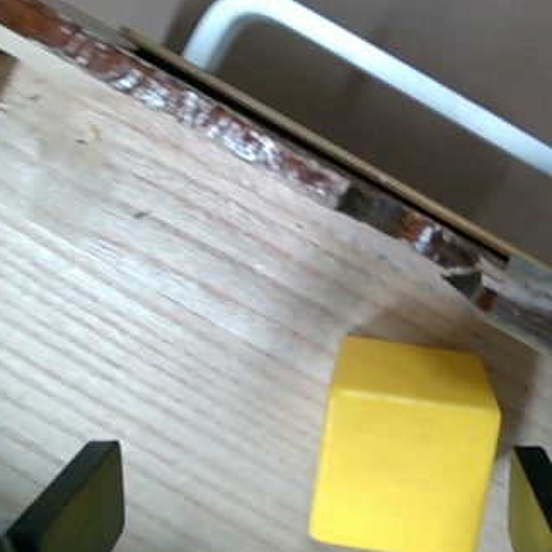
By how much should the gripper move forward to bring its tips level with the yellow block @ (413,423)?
23 millimetres
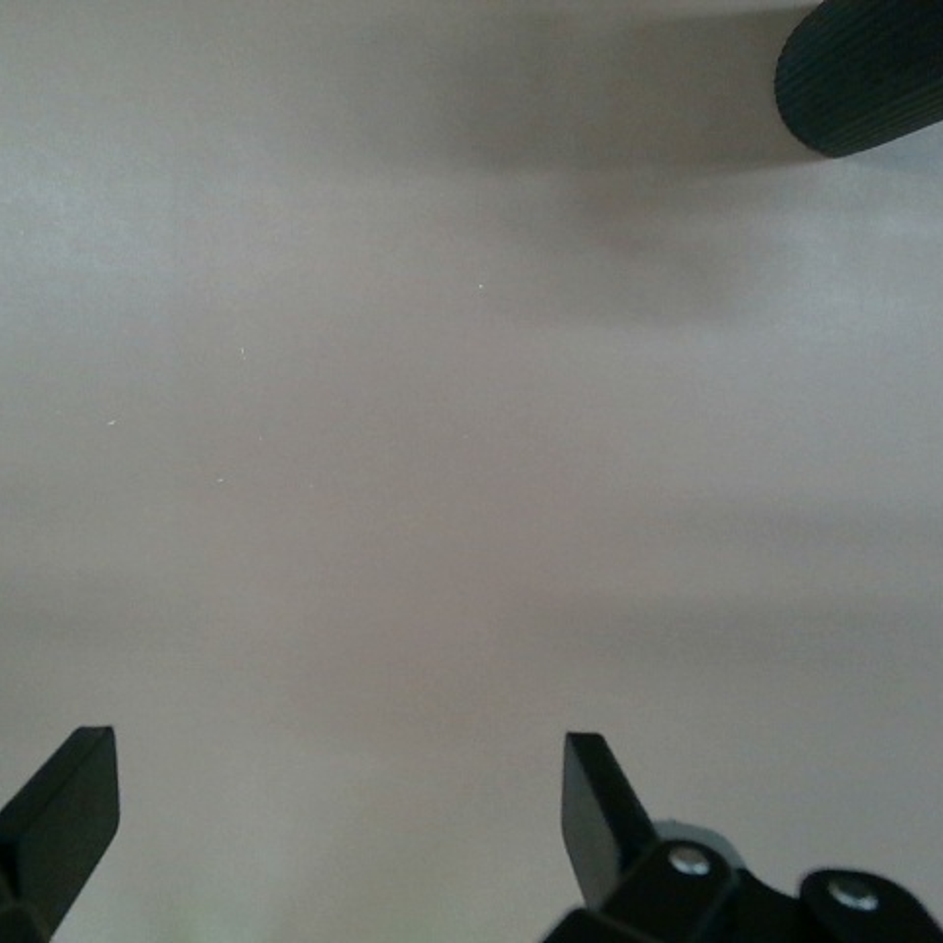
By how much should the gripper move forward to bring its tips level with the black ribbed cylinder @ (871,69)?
239 millimetres
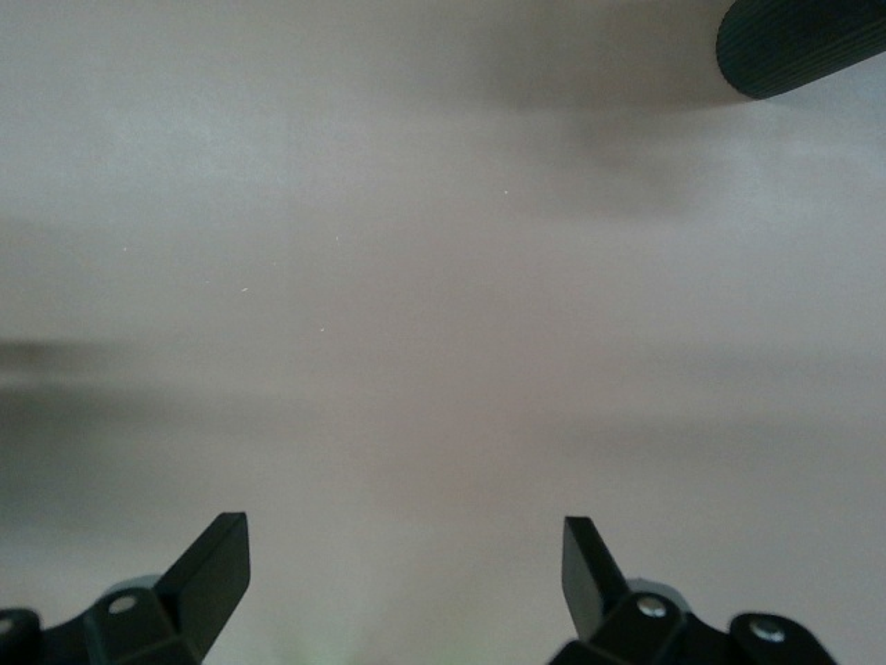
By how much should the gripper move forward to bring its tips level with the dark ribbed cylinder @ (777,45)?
251 millimetres
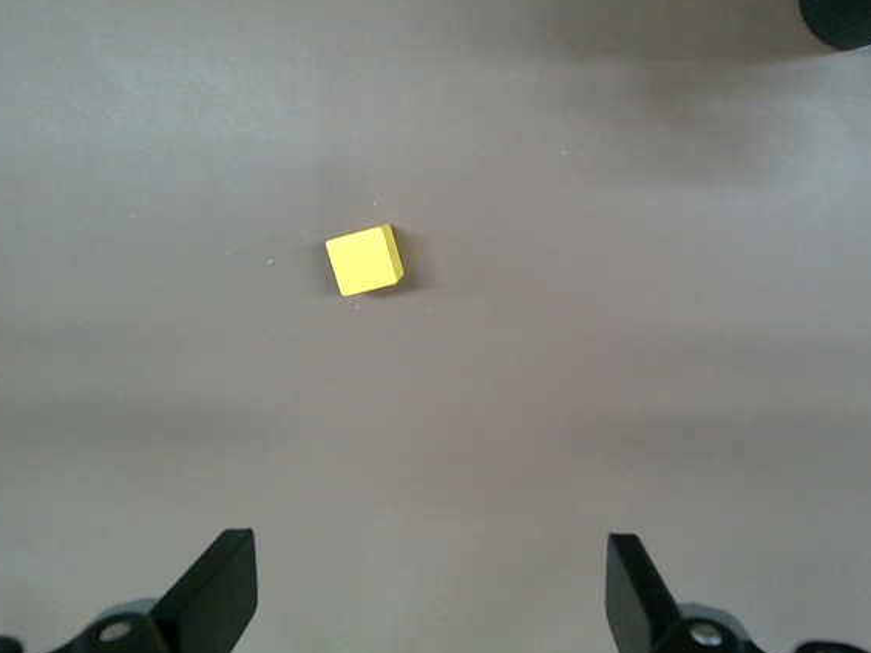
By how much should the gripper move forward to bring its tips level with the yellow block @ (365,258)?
350 millimetres
